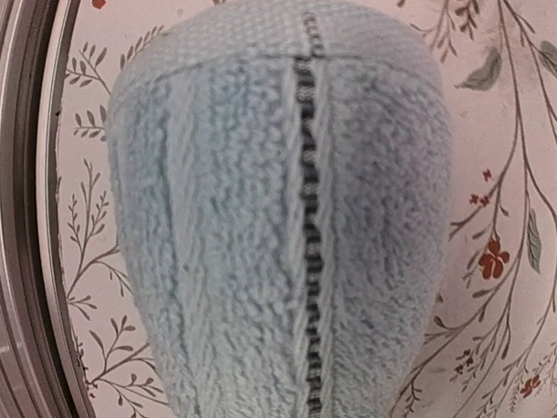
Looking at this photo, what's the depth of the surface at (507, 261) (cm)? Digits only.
10.0
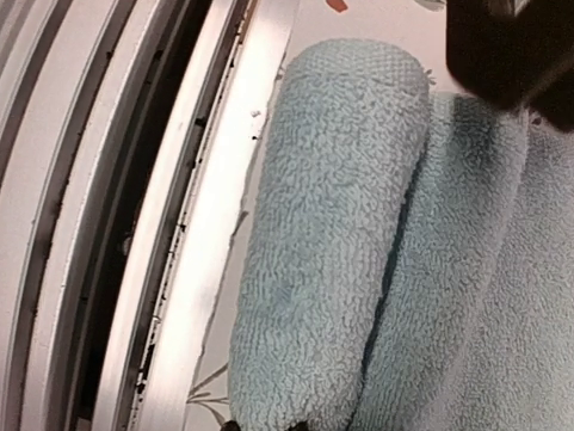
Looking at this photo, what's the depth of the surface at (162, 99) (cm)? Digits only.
13.5
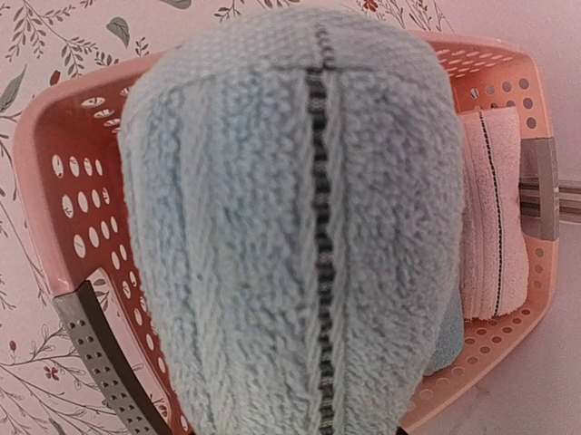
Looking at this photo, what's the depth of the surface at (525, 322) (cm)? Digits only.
18.3
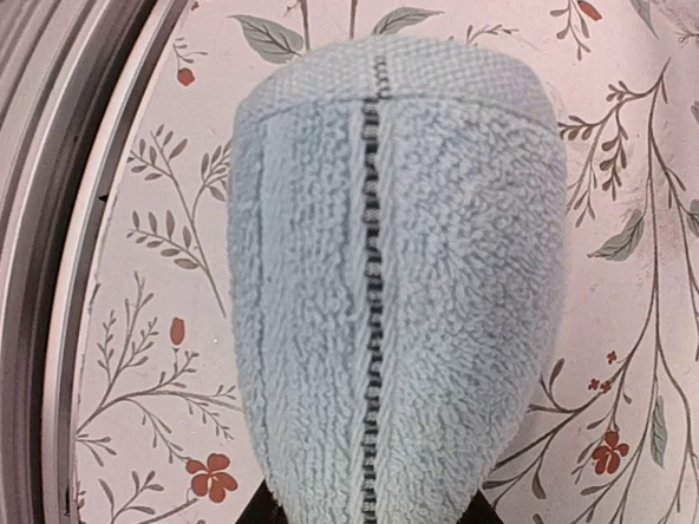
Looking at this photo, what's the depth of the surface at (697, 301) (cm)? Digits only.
10.5
